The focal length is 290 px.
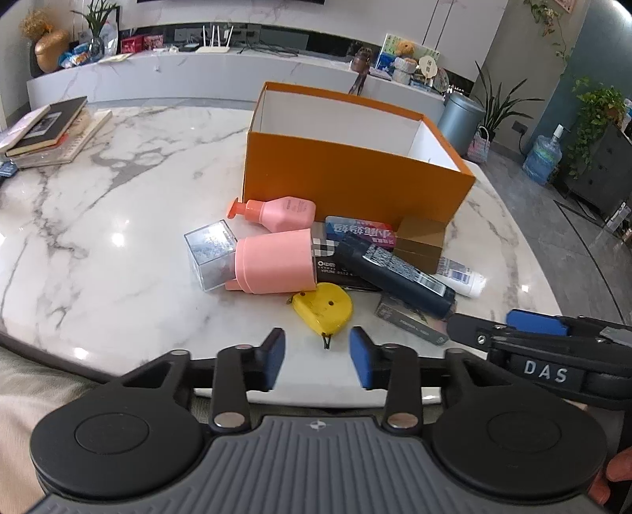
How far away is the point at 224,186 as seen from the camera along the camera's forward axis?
0.40 metres

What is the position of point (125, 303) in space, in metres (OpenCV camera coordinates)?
(-0.196, 0.040, 0.254)

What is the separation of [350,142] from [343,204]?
21.2cm

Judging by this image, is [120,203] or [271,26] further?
[271,26]

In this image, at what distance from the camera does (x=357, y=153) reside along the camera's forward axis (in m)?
0.31

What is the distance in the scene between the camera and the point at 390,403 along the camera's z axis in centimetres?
6.8

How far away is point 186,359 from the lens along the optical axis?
9.0 cm

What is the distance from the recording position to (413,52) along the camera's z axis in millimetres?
1457

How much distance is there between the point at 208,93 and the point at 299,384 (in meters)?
1.80

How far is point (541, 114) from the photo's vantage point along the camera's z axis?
5.590 ft

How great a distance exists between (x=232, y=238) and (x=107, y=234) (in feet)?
0.60

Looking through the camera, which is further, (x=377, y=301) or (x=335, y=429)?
(x=377, y=301)

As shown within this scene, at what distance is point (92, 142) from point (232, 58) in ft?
4.28

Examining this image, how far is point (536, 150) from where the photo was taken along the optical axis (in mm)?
1845

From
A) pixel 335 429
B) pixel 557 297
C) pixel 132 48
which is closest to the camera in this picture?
pixel 335 429

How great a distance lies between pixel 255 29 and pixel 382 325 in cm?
192.4

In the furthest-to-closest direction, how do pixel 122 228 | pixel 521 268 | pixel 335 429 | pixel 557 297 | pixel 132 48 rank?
pixel 132 48 → pixel 557 297 → pixel 521 268 → pixel 122 228 → pixel 335 429

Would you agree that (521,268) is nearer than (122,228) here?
No

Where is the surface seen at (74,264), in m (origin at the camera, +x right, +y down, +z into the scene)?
(-0.288, 0.000, 0.262)

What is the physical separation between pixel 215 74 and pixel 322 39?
723 millimetres

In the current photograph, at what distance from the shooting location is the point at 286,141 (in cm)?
29.6

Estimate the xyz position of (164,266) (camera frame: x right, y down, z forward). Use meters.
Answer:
(-0.168, 0.002, 0.294)

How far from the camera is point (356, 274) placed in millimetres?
302
